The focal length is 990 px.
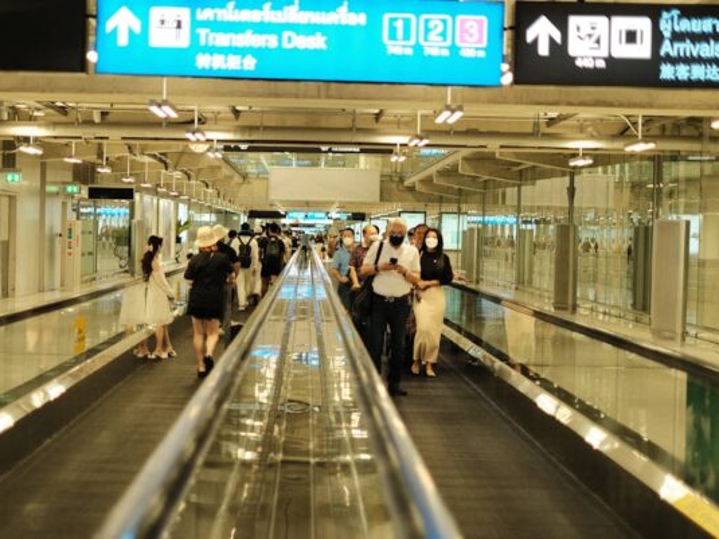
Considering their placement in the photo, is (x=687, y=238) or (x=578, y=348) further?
(x=687, y=238)

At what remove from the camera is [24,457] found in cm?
708

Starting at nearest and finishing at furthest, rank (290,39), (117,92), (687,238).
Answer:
(290,39) < (117,92) < (687,238)

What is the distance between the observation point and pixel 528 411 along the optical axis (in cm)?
875

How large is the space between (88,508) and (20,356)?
7.82 ft

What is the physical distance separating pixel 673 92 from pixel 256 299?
11691 mm

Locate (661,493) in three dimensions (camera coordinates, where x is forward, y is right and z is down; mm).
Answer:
(5532, 1656, 1232)

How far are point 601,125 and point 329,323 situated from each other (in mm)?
12321

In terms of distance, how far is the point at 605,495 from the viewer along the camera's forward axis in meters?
6.40

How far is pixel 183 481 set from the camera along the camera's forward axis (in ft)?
9.86

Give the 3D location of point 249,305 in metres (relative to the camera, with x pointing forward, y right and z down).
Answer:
(21.13, -2.36, 0.78)

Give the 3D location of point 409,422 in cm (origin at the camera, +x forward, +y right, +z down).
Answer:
(888, 44, 137)

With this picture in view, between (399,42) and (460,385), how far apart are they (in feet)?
13.3

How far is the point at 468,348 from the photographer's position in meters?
12.1

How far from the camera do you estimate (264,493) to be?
19.9 feet

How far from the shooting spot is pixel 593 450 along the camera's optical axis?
6.76 metres

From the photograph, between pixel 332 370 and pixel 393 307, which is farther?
pixel 393 307

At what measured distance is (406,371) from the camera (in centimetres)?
1200

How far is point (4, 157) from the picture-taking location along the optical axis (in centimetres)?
2217

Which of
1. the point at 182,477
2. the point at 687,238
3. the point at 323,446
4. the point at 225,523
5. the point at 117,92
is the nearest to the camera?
the point at 182,477

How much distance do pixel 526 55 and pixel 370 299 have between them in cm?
295

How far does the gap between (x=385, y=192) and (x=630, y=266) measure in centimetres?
1952

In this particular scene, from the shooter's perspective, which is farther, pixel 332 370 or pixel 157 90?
pixel 157 90
